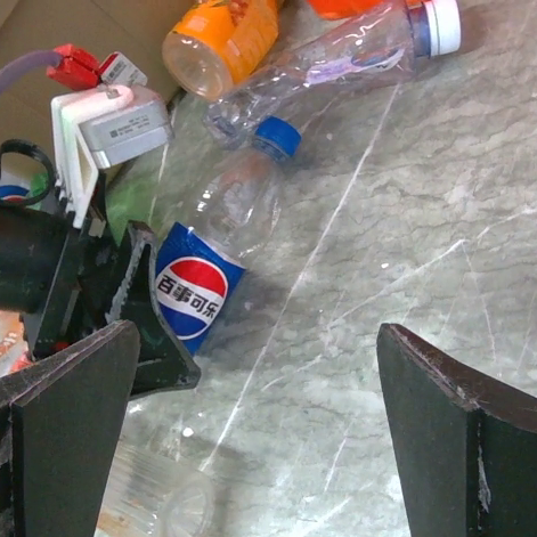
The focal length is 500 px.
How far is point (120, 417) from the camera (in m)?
0.134
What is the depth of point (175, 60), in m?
0.371
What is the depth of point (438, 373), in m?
0.100
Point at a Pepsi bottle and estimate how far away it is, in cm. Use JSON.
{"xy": [222, 228], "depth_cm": 33.7}
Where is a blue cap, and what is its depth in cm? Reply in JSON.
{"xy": [276, 131], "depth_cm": 33.8}
